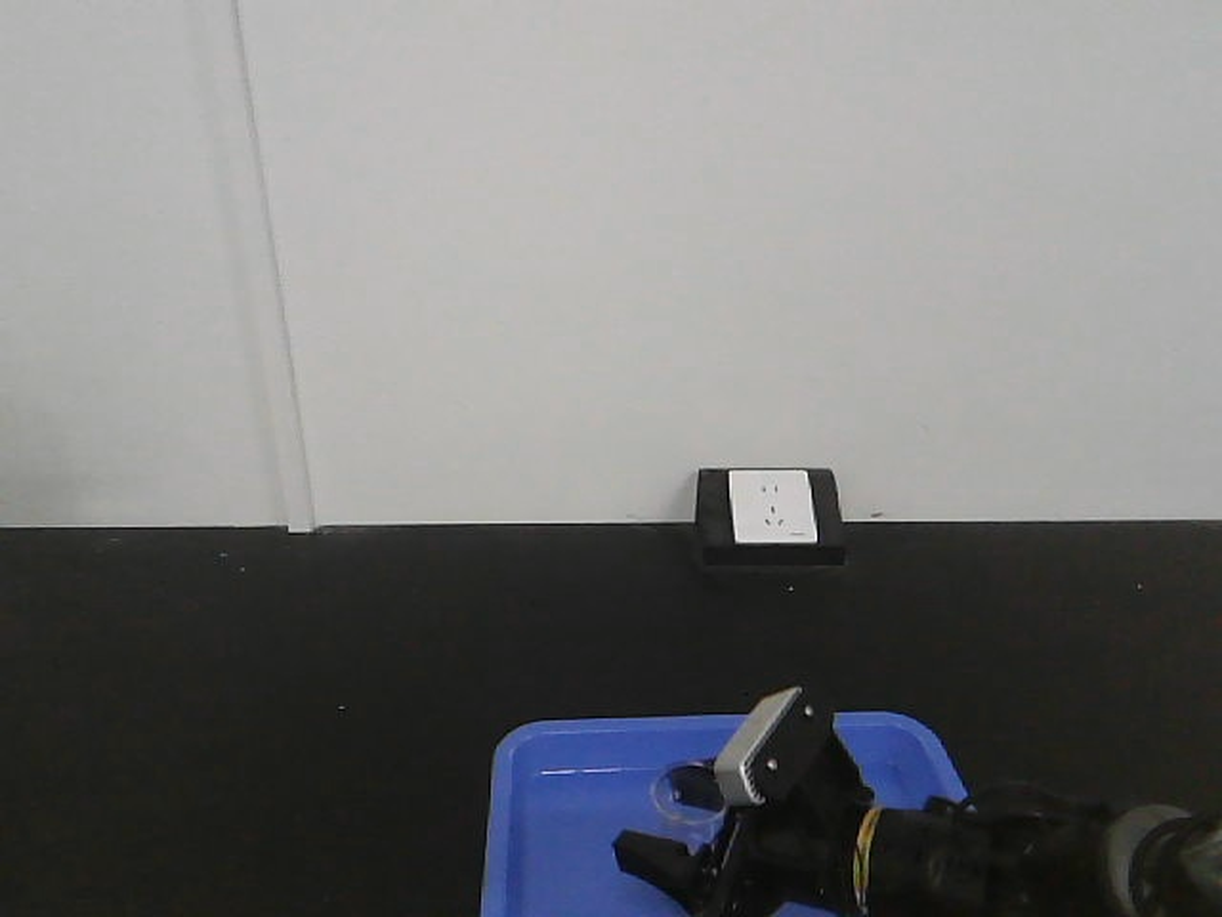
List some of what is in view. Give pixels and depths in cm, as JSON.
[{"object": "black socket mounting box", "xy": [747, 518], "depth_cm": 96.9}]
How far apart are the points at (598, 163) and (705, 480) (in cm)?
34.9
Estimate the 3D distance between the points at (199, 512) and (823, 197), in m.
0.75
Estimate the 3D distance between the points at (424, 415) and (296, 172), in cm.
26.8
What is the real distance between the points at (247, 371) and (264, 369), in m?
0.02
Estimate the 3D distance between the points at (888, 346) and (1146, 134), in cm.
30.0
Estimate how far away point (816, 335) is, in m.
0.96
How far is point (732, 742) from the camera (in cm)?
71.7
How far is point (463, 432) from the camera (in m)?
1.00
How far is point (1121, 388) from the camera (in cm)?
99.5
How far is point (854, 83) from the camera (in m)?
0.87
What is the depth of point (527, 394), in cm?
99.0
